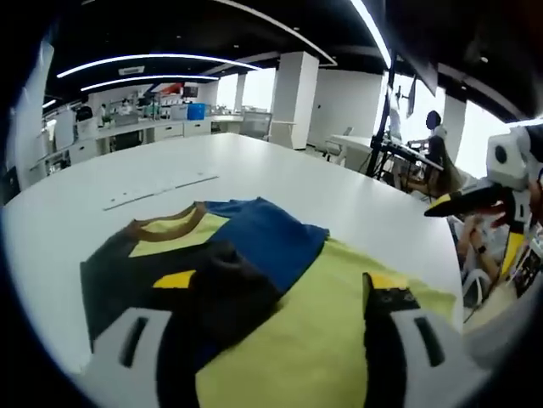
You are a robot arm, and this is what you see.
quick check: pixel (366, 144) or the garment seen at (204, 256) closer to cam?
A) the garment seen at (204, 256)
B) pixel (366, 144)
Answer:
A
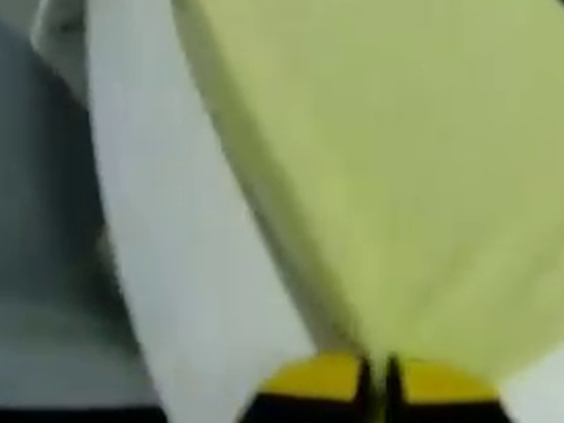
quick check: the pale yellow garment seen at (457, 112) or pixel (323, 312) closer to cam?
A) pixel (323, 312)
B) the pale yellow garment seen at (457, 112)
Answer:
A
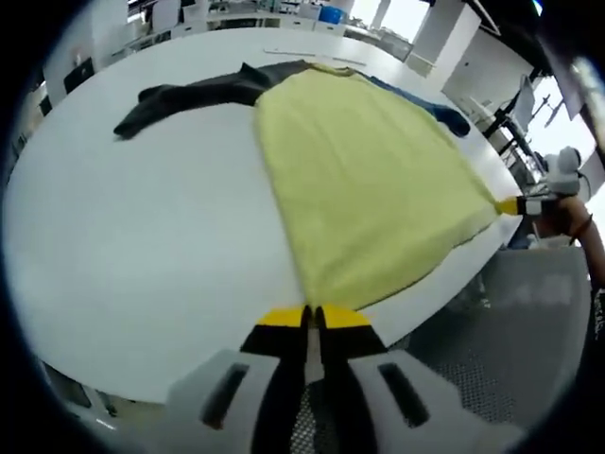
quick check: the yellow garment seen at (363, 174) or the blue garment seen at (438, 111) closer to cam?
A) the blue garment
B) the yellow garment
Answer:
B
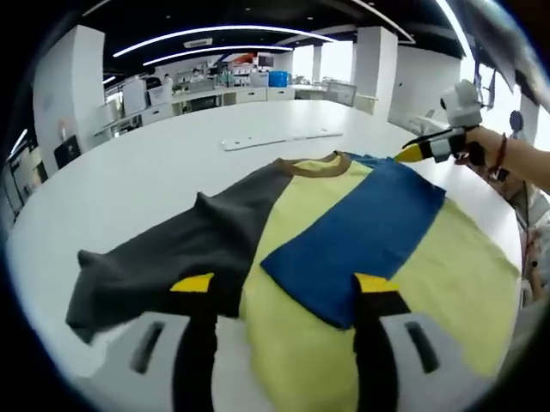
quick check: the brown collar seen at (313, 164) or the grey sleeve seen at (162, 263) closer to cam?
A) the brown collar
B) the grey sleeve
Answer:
B
